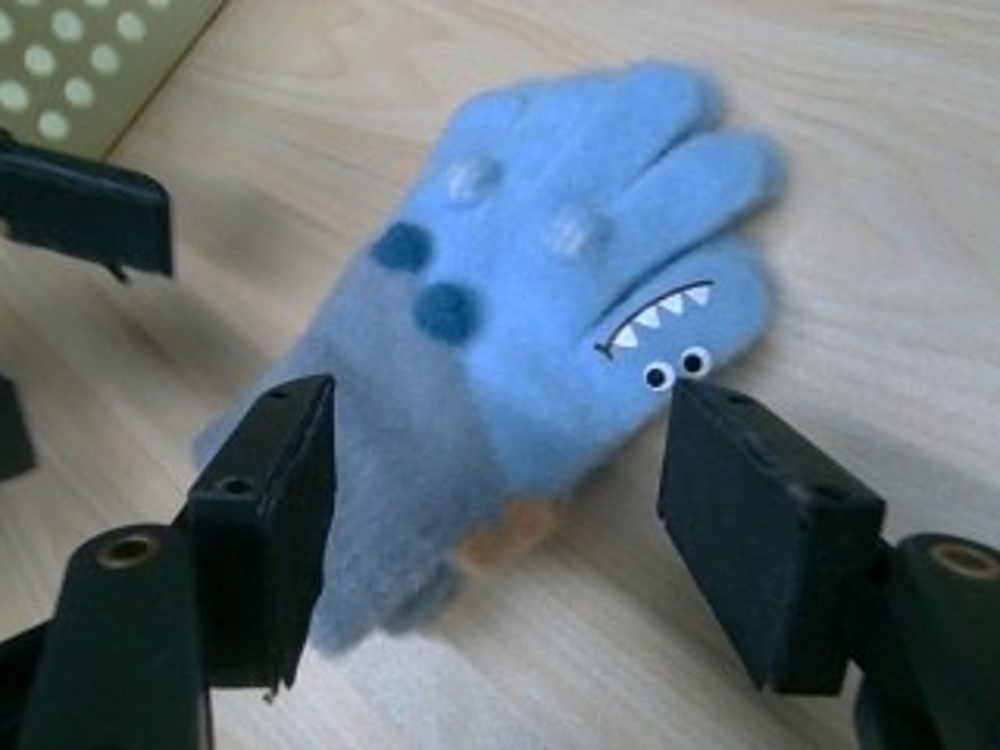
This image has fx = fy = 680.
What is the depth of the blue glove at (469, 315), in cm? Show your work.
Actual size ≈ 6.8 cm
Opposite edges: (386, 227), (605, 459)
Size in pixels = √((605 - 386)² + (459 - 227)²) = 319 px
Distance = focal length × actual size / size in pixels = 680 × 6.8 / 319 = 14.5 cm
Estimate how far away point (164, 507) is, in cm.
18.7
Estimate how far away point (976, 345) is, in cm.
11.7
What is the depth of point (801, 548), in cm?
6.7
